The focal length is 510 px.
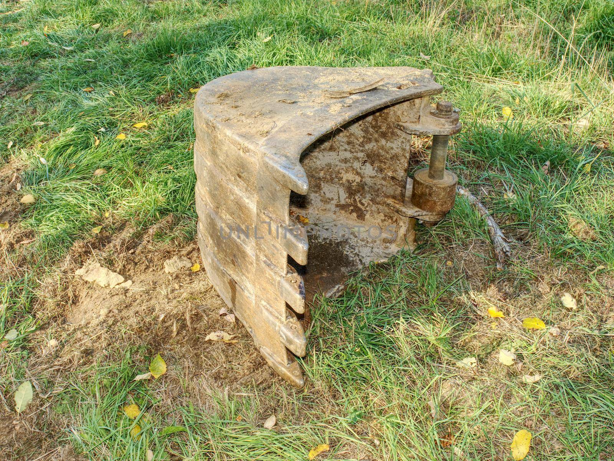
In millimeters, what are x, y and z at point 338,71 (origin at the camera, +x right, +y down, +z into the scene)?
(185, -927, 2973)

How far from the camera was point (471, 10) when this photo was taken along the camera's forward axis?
193 inches

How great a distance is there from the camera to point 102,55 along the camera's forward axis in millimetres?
4766

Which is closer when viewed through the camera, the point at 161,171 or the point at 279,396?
the point at 279,396

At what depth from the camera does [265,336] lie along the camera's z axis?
8.04ft

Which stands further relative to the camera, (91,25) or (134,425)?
(91,25)

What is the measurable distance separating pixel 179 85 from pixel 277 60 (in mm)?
864

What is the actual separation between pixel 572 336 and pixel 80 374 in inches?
97.8

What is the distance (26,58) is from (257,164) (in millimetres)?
4073

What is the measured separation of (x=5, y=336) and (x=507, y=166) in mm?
3249

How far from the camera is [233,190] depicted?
2346 millimetres

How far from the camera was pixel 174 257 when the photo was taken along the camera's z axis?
317cm

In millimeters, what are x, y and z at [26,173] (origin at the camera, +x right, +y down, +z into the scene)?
(-2033, -415, 3695)

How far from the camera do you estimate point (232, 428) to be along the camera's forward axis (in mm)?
2260

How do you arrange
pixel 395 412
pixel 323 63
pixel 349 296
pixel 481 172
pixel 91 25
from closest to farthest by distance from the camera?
pixel 395 412 < pixel 349 296 < pixel 481 172 < pixel 323 63 < pixel 91 25

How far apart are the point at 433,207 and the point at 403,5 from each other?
2.93 m

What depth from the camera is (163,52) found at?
4.54 metres

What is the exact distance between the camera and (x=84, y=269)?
308 cm

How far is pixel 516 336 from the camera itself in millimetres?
2592

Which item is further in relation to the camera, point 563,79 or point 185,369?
point 563,79

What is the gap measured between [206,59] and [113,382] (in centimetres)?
292

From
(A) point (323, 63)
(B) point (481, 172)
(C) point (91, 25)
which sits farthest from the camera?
(C) point (91, 25)

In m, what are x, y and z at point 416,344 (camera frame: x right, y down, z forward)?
(0.55, 0.57, 2.56)
